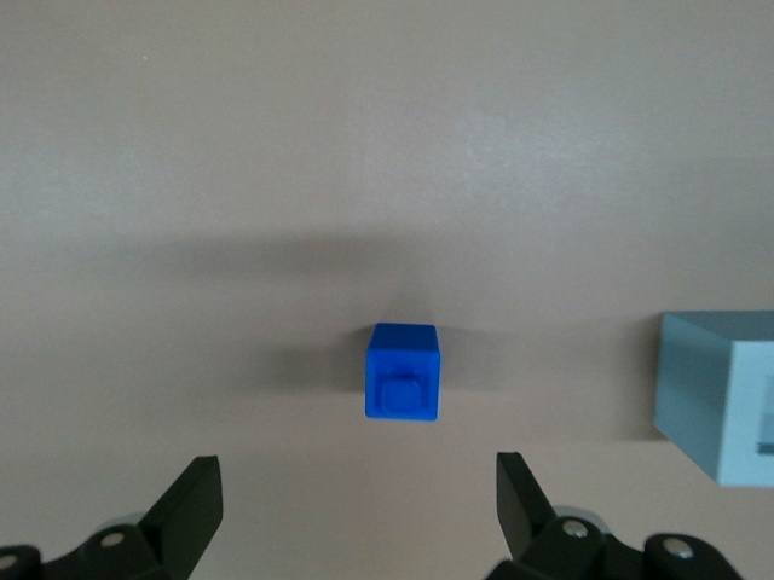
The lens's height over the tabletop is 34.2 centimetres.
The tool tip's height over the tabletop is 19.9 centimetres.
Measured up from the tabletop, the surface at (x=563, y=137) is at 0.0 centimetres.
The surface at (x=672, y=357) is 1.9 centimetres above the tabletop.
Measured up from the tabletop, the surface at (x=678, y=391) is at 3.2 centimetres.
